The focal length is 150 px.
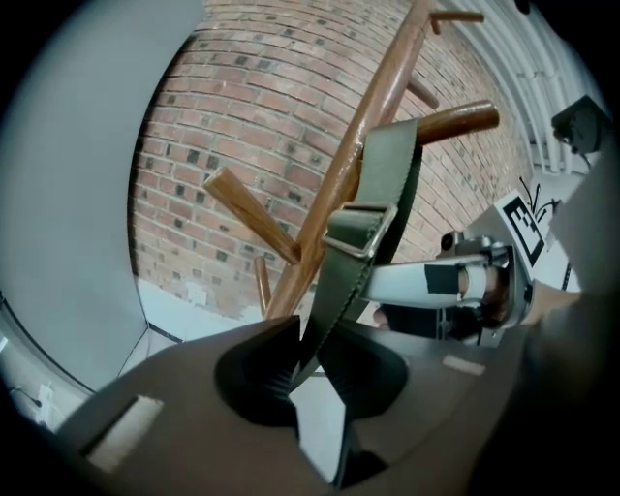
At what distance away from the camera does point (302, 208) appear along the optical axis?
44.5cm

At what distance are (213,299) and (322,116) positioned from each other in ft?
2.608

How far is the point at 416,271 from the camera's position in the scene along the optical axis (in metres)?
0.080

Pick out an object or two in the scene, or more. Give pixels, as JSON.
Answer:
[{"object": "green strap", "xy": [382, 195]}, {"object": "peg", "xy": [459, 119]}, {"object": "metal buckle", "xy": [359, 232]}]

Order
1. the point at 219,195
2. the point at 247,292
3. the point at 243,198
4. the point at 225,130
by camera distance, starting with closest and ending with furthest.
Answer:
the point at 219,195 < the point at 243,198 < the point at 225,130 < the point at 247,292

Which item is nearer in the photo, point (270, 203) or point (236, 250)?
point (270, 203)

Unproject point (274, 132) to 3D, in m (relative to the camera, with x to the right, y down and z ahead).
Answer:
(-0.095, -0.329, 0.348)

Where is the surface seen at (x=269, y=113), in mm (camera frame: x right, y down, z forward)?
(-109, -382, 324)

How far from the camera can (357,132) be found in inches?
3.69

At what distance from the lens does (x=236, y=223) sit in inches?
17.42

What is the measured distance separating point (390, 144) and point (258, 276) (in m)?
0.218

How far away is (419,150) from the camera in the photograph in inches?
3.42

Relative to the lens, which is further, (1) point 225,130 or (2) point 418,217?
(2) point 418,217

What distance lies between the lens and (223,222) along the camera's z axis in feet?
1.430

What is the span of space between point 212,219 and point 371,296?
1.661ft

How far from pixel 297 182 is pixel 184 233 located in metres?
0.440

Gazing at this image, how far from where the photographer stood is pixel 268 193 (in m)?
0.417

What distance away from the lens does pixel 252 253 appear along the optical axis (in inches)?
19.22
